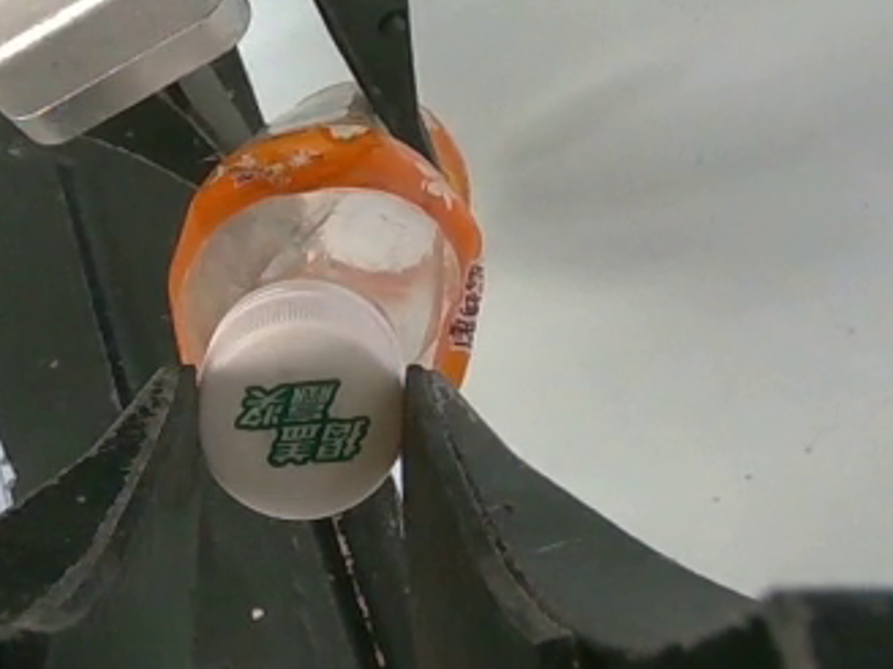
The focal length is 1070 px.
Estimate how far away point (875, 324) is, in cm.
34.9
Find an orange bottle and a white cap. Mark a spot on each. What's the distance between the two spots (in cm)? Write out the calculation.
Orange bottle: at (298, 420), depth ≈ 14.2 cm
White cap: at (306, 360), depth ≈ 13.9 cm
Difference across the image ≈ 0.8 cm
Depth difference = 14.2 − 13.9 = 0.3 cm
Distance = √(difference across the image² + depth difference²) = √(0.8² + 0.3²) = 0.9 cm
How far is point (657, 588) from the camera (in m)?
0.073
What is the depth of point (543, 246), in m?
0.395
